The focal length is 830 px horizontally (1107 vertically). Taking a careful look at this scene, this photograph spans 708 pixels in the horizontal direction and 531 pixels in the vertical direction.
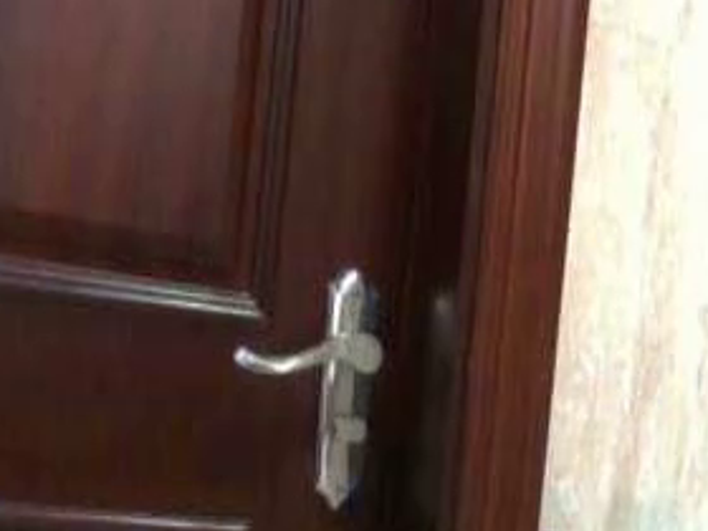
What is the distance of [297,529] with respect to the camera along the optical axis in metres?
0.675

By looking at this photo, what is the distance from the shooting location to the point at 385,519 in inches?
26.82

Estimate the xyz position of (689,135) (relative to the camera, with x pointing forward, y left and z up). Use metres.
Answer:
(0.685, -0.268, 0.079)

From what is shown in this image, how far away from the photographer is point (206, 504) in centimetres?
65.2

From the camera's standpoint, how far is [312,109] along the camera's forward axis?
2.242ft

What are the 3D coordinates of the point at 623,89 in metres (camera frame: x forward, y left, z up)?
(0.666, -0.210, 0.104)

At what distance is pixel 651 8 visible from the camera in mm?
675

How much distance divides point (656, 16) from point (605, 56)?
2.09 inches

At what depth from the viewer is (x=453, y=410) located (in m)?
0.623

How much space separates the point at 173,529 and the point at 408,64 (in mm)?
347

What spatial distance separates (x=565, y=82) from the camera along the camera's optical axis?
62.8 cm

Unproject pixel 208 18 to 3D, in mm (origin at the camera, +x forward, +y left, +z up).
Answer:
(657, 117, 148)

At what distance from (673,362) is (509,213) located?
7.02 inches

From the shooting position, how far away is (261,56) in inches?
26.39

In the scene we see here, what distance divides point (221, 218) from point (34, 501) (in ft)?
0.713

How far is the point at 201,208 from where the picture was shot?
2.150 feet

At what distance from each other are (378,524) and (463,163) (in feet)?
0.766

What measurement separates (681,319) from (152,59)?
45.1cm
